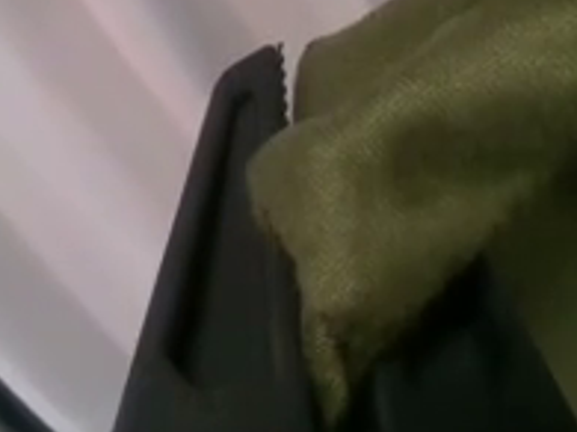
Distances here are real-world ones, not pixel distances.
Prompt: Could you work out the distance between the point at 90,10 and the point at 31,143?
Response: Approximately 19.6 cm

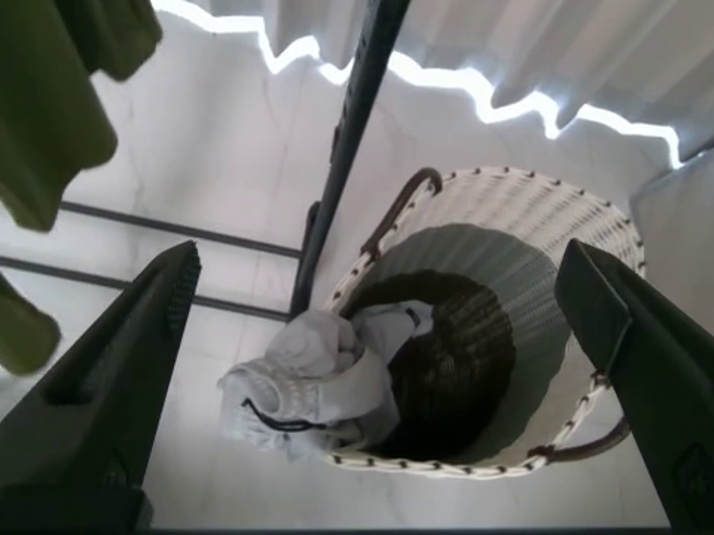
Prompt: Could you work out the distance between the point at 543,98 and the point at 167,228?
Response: Approximately 101.3 cm

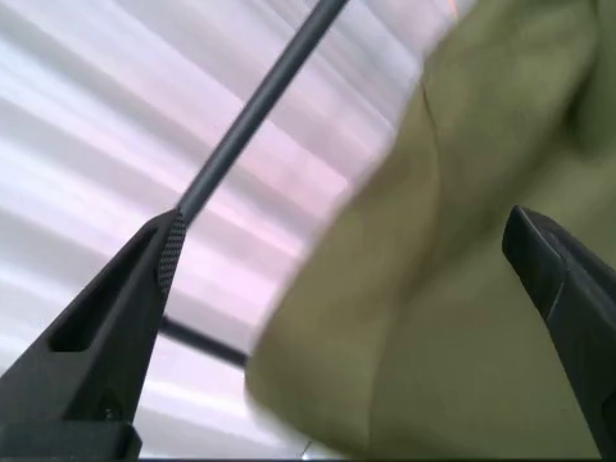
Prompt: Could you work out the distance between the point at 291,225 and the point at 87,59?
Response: Approximately 63.4 cm

